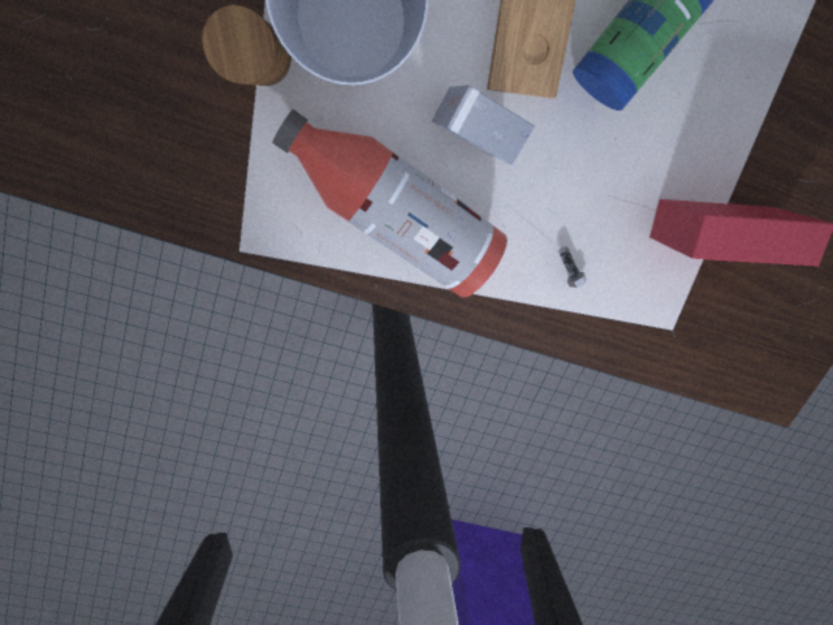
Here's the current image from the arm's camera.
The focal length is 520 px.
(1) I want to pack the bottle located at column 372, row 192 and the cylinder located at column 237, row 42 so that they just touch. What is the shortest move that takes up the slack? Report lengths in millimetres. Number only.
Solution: 23
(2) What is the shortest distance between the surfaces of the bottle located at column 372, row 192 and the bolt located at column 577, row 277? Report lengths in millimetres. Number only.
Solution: 64
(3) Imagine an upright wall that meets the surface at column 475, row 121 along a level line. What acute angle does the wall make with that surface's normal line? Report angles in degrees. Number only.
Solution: 0
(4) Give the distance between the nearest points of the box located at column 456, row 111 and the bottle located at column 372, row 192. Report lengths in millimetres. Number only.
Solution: 37
